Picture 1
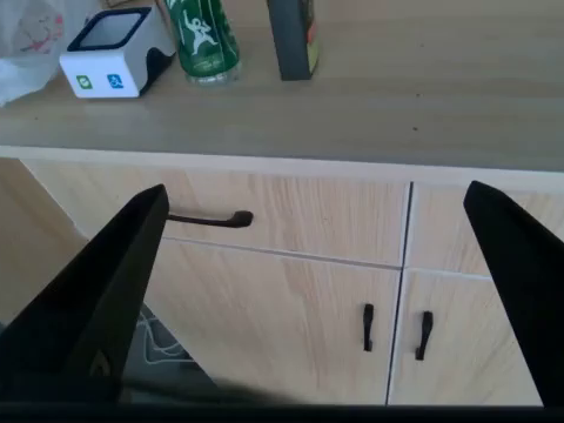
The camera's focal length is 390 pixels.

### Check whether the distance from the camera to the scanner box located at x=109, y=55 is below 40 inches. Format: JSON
{"answer": true}

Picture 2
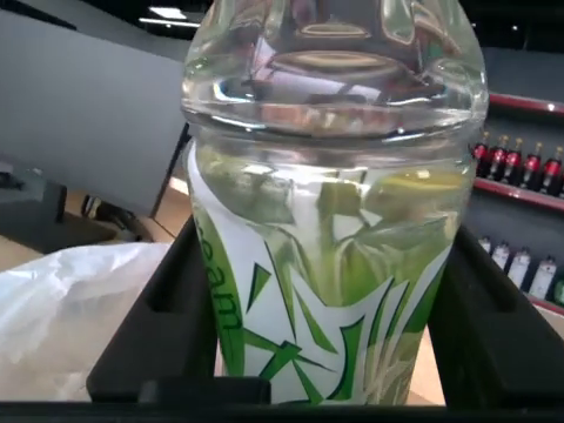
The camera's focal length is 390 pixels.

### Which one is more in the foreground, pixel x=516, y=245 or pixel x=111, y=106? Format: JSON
{"answer": "pixel x=111, y=106"}

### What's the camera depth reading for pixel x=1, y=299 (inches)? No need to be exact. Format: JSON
{"answer_in": 12}

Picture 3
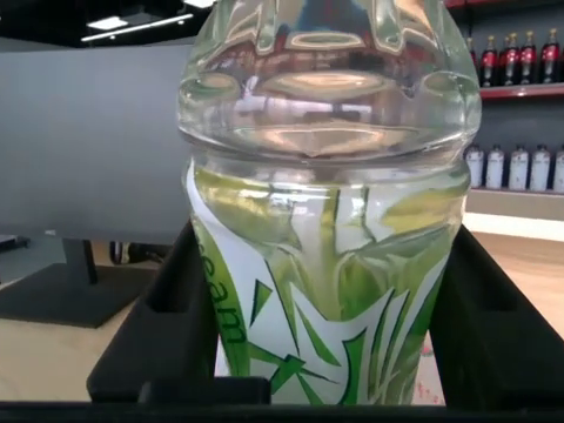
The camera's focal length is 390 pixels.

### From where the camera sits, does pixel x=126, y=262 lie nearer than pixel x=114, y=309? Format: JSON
{"answer": false}

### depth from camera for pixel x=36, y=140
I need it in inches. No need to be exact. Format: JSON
{"answer_in": 24}

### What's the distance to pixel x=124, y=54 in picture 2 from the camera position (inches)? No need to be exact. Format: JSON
{"answer_in": 28}

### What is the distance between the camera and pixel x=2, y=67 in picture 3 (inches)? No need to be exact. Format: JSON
{"answer_in": 23}

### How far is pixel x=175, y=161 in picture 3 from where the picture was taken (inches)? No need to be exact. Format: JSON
{"answer_in": 22}

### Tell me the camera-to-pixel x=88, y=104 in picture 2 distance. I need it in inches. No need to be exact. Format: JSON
{"answer_in": 29}

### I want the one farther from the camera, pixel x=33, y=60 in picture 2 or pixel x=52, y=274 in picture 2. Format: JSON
{"answer": "pixel x=33, y=60 in picture 2"}

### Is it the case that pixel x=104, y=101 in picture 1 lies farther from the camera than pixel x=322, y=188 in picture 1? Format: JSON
{"answer": true}

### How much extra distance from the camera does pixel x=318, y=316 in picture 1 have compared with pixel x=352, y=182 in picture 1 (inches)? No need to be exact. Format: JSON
{"answer_in": 8}

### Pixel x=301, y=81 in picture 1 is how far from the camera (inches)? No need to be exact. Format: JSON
{"answer_in": 17}

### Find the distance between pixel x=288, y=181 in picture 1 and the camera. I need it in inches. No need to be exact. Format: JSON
{"answer_in": 14}

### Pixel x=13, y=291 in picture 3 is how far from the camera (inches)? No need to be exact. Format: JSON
{"answer_in": 25}

